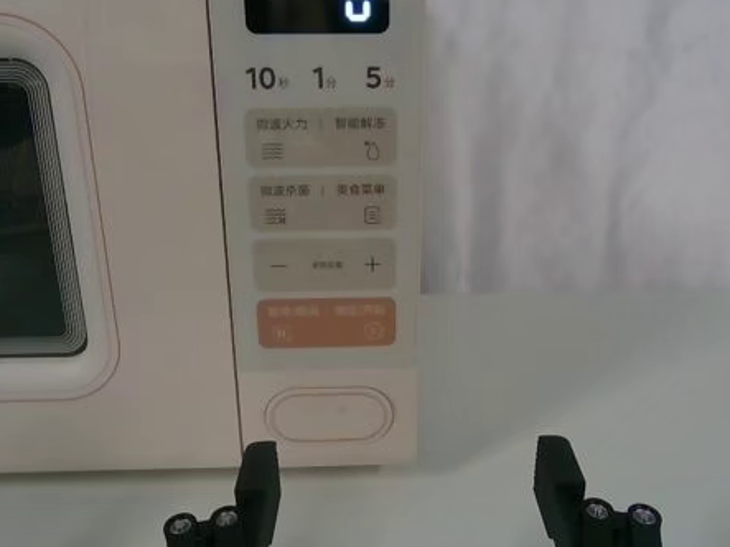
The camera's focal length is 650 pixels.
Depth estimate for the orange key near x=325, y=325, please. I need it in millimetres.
It's roughly 279 millimetres from the lens.
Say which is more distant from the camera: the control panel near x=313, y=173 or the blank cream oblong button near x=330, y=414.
I think the blank cream oblong button.
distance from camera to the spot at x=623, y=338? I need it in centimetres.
Somewhere near 45.2 centimetres.
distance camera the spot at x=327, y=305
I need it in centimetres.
Roughly 27.6 centimetres.
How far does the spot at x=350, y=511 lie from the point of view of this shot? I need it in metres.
Roughly 0.298 metres from the viewpoint.
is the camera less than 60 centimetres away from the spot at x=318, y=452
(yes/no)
Yes
